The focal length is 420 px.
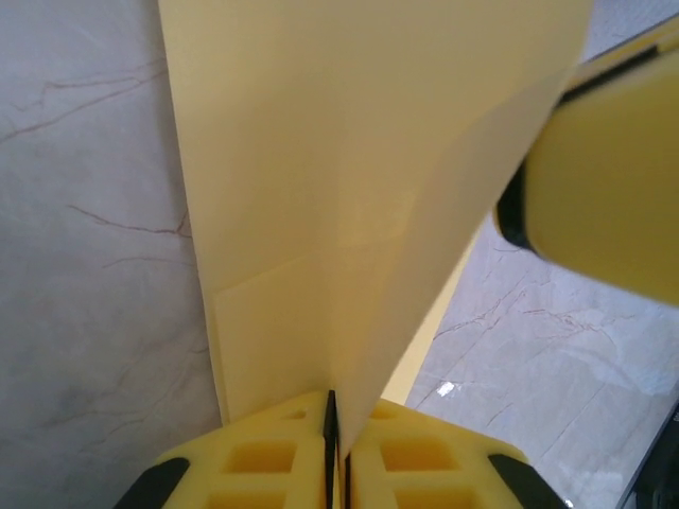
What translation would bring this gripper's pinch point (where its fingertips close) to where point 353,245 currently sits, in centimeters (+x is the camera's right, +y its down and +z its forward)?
(0.4, -3.8, 0.5)

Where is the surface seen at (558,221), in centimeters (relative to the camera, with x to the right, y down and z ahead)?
(2.3, -0.3, 4.1)

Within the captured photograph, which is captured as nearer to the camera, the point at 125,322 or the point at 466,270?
the point at 125,322

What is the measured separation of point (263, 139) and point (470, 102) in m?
0.065

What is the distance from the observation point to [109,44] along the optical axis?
6.2 cm

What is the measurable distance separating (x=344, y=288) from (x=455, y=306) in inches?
1.83

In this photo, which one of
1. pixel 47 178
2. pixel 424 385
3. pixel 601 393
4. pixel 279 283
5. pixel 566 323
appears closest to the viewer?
pixel 47 178

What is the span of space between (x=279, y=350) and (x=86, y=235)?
4.1 cm

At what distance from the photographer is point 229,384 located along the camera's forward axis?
80 mm

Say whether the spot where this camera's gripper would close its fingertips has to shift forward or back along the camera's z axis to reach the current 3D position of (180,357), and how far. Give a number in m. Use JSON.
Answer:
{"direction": "back", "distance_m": 0.019}

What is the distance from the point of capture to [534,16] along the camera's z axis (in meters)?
0.126

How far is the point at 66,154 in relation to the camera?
6.0 cm

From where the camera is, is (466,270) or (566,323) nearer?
(466,270)

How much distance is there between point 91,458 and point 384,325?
64 millimetres

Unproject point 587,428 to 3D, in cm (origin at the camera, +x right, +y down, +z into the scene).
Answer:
(12.7, 8.7, 20.6)

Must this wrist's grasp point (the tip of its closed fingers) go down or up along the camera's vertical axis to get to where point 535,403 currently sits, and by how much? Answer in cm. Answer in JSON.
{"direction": "down", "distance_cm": 2.4}

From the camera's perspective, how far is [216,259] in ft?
0.249

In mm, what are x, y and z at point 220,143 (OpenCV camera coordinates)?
(-20, -20, 74)

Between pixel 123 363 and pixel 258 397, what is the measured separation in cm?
2.7

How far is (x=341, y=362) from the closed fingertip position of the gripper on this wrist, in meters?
0.011

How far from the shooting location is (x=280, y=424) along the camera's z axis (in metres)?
0.073

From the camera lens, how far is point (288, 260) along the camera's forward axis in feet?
0.282

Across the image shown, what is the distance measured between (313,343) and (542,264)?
110mm

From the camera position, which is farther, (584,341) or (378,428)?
(584,341)

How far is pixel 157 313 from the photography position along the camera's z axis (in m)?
0.071

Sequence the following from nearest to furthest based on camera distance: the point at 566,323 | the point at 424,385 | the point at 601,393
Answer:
the point at 424,385
the point at 566,323
the point at 601,393

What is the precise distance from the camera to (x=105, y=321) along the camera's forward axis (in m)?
0.065
